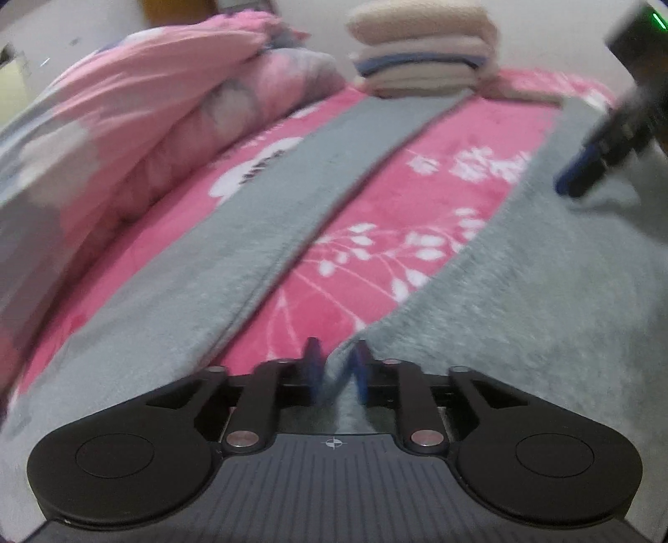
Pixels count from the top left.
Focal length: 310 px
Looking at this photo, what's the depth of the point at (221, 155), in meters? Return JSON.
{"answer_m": 0.576}

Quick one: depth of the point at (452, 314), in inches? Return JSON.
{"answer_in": 5.8}

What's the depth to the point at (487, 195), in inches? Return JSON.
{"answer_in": 9.0}

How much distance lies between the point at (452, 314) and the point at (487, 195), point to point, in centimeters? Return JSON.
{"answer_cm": 13.5}

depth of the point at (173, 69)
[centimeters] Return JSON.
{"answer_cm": 39.1}

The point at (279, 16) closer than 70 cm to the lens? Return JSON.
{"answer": false}

